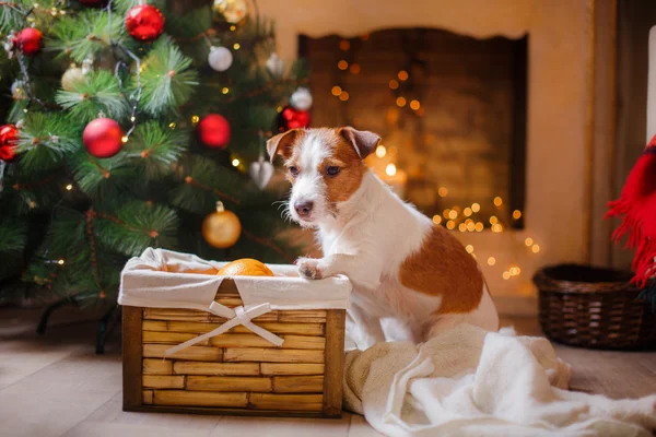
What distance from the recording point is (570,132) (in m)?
3.45

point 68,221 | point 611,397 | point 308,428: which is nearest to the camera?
point 308,428

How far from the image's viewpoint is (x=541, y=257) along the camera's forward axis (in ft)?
11.4

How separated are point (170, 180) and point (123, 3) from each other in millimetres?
705

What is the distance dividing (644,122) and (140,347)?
258 centimetres

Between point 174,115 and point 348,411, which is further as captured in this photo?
point 174,115

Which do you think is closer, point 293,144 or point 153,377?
point 153,377

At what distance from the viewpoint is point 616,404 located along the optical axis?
5.13ft

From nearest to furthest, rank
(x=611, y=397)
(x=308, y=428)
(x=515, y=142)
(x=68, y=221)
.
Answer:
1. (x=308, y=428)
2. (x=611, y=397)
3. (x=68, y=221)
4. (x=515, y=142)

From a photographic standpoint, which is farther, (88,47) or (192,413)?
(88,47)

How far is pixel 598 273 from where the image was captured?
124 inches

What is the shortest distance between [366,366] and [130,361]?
70 centimetres

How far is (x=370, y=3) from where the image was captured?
11.5 feet

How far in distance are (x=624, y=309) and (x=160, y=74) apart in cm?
210

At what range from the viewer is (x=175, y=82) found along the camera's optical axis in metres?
2.22

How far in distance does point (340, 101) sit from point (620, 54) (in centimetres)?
155

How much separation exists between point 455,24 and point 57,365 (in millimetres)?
2648

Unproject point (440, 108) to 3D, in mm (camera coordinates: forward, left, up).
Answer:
(3615, -664, 651)

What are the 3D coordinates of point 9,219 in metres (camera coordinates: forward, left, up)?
(2.44, 1.28, 0.00)

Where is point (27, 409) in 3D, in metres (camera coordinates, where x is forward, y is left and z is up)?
(1.73, 0.85, -0.54)

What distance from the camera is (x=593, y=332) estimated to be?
261 cm

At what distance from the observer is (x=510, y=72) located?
3562mm

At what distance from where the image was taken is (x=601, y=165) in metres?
3.41
